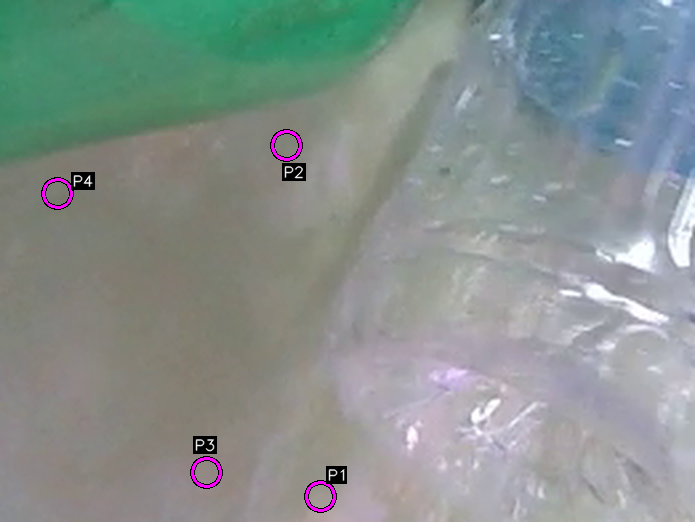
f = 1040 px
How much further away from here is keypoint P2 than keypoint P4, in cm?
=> 2.8
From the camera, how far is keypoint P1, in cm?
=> 16.0
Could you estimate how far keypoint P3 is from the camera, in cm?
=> 14.2
